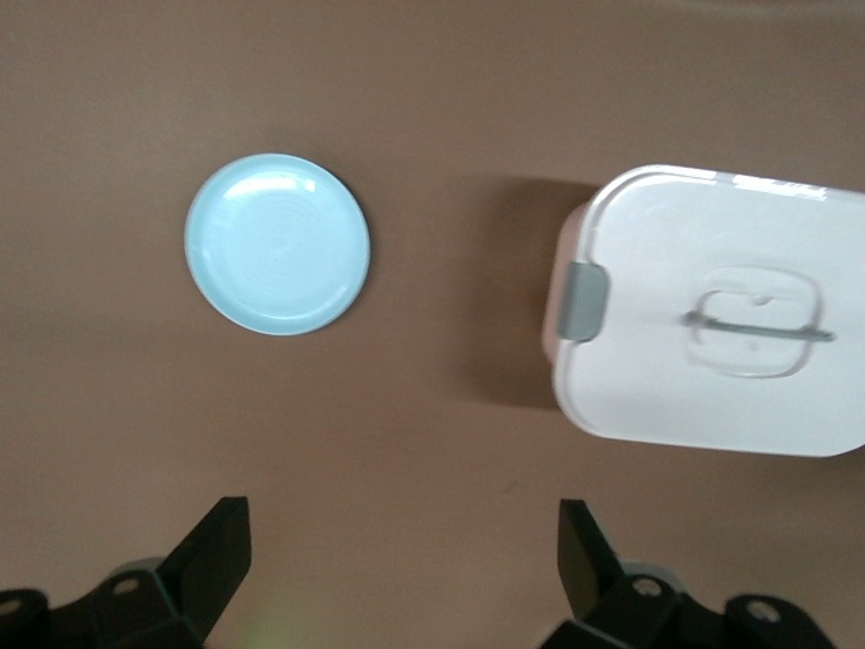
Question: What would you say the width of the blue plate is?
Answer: Best guess: 7.4 in.

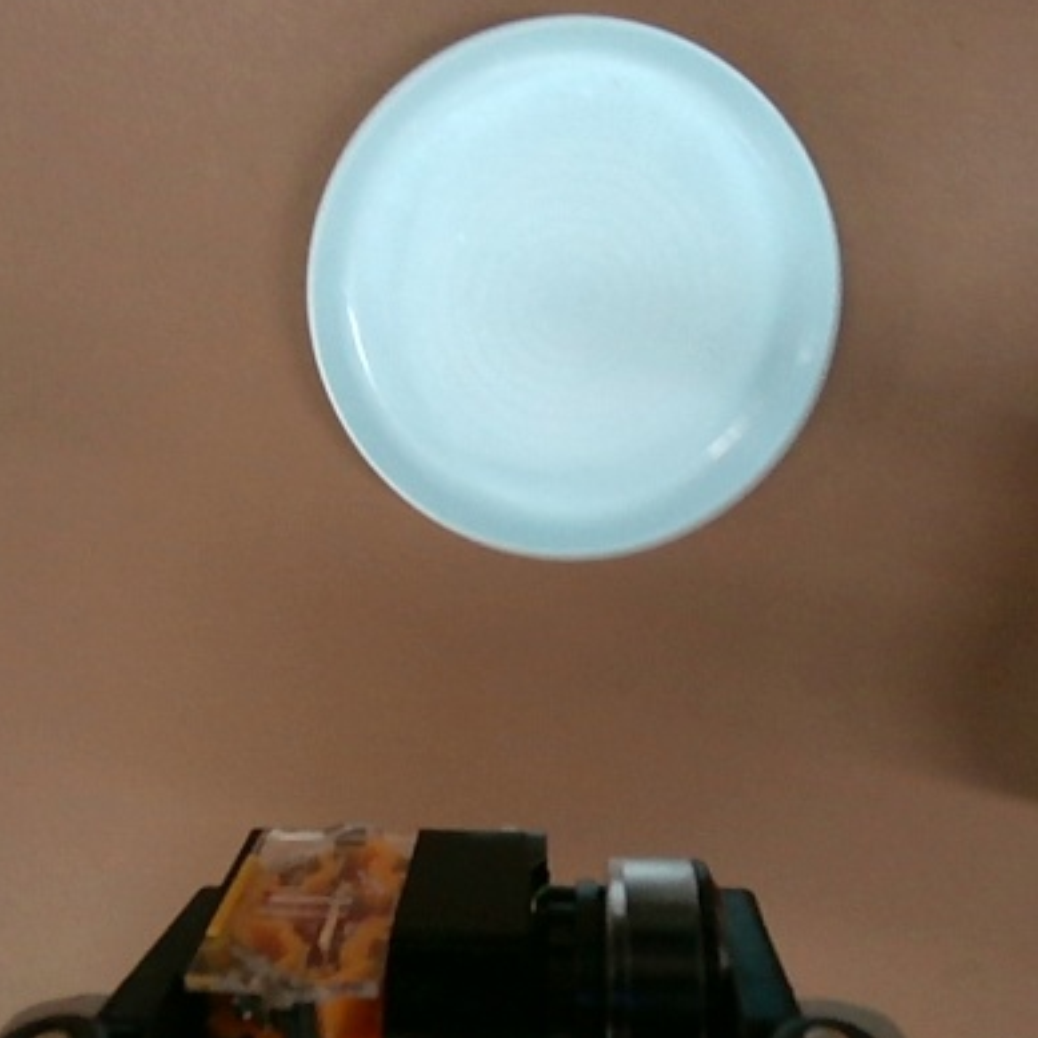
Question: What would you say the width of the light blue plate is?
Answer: Best guess: 7.4 in.

